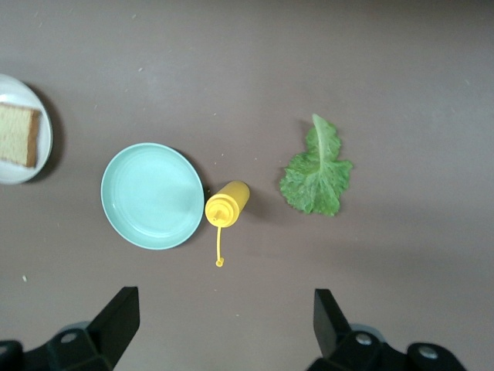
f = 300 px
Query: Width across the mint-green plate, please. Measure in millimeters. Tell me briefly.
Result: About 196mm across.
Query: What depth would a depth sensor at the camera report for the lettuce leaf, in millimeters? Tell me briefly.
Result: Maybe 512mm.
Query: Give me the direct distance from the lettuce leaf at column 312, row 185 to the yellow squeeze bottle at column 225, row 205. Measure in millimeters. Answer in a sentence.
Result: I get 184mm.
